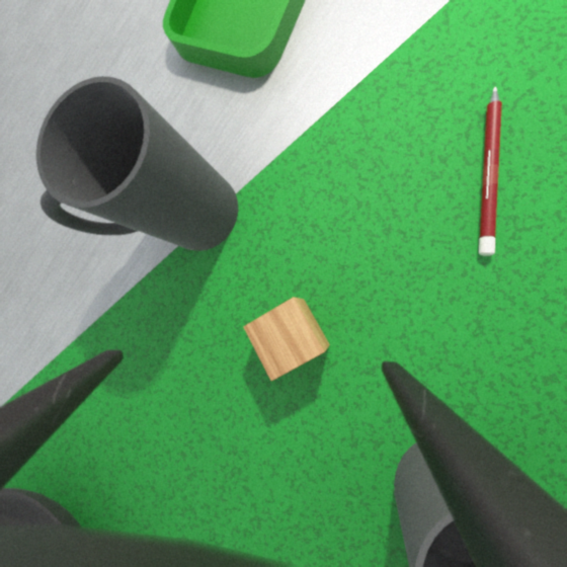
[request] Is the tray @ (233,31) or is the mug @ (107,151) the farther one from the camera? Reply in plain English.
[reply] Given the tray @ (233,31) and the mug @ (107,151), the farther one from the lens is the tray.
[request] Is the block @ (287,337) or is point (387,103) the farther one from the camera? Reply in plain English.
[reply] Given the block @ (287,337) and point (387,103), the farther one from the lens is point (387,103).
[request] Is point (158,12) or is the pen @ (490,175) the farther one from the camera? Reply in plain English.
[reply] Given point (158,12) and the pen @ (490,175), the farther one from the lens is point (158,12).
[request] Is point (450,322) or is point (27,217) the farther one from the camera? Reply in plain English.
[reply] Given point (450,322) and point (27,217), the farther one from the lens is point (27,217).
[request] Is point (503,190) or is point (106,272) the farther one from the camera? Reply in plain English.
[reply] Given point (503,190) and point (106,272), the farther one from the lens is point (106,272).
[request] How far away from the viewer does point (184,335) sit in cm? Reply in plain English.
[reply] The picture puts point (184,335) at a depth of 26.0cm.
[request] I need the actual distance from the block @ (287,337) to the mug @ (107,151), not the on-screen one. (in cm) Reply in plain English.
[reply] Between the block @ (287,337) and the mug @ (107,151), the distance is 16.7cm.
